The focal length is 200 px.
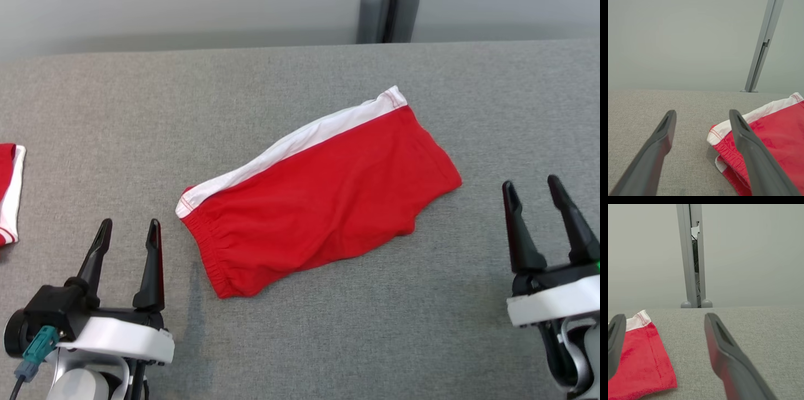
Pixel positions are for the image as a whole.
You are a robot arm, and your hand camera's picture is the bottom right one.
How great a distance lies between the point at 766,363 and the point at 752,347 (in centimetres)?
3.1

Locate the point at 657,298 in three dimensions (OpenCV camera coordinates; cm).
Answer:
(-17.6, -1.4, 69.7)

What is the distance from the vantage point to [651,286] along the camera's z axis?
67.5 cm

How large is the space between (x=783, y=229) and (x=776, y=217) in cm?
4.1

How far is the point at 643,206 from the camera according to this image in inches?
21.87

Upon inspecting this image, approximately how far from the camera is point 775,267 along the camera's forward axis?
65.2 centimetres

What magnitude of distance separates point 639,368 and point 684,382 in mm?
59

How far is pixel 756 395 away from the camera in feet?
0.225

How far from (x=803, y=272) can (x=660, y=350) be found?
0.550 meters

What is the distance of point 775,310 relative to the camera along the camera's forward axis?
396mm

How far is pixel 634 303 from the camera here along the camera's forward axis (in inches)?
27.79

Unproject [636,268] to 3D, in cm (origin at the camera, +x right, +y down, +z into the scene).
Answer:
(-23.6, -11.7, 64.2)

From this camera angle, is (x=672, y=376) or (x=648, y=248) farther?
(x=648, y=248)

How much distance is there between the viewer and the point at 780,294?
2.274ft

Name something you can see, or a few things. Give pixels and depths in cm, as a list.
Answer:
- thin hem [662,366]: 23.1 cm

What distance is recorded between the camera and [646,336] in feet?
0.941

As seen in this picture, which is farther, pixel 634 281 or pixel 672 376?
pixel 634 281

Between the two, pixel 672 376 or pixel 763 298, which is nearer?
pixel 672 376
